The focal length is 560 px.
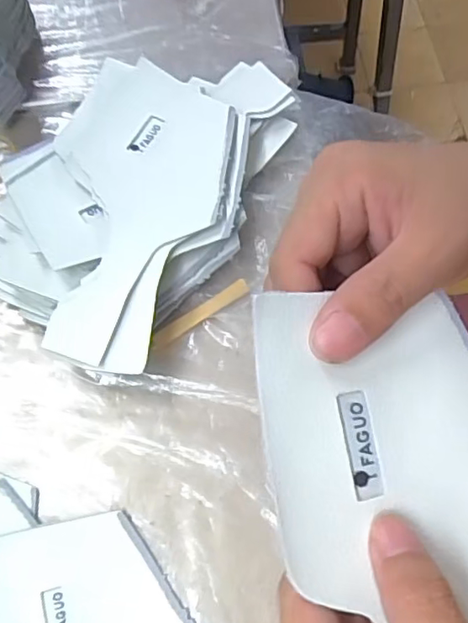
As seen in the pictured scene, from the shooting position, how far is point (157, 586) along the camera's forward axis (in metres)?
0.295

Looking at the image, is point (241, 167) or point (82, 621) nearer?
point (82, 621)

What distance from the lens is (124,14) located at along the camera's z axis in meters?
0.495

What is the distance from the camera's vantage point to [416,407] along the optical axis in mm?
193

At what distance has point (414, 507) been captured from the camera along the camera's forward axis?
17.9 centimetres

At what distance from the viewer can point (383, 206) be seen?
0.194 meters

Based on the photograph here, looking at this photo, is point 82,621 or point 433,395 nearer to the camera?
point 433,395

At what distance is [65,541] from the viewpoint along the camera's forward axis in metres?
0.303

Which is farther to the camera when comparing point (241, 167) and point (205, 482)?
point (241, 167)

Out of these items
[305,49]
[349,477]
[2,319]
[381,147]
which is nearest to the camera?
[349,477]

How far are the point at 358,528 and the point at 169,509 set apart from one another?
0.171m

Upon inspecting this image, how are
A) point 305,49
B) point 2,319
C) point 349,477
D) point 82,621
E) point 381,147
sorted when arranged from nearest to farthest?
point 349,477 → point 381,147 → point 82,621 → point 2,319 → point 305,49

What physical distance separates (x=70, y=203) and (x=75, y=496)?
0.184m

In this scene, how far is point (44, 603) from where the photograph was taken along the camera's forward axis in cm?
28.8

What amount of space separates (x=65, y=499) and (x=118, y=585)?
57 mm

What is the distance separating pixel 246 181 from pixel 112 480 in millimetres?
224

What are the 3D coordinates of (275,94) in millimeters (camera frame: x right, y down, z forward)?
(31, -154, 427)

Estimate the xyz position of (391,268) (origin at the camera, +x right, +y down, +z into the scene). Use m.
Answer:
(0.051, -0.013, 0.179)

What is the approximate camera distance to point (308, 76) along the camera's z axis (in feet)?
3.790

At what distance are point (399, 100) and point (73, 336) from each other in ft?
4.289

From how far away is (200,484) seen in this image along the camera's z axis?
322 mm

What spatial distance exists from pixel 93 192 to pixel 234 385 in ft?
0.508

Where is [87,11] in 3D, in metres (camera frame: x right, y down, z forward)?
(-0.118, -0.240, 0.495)
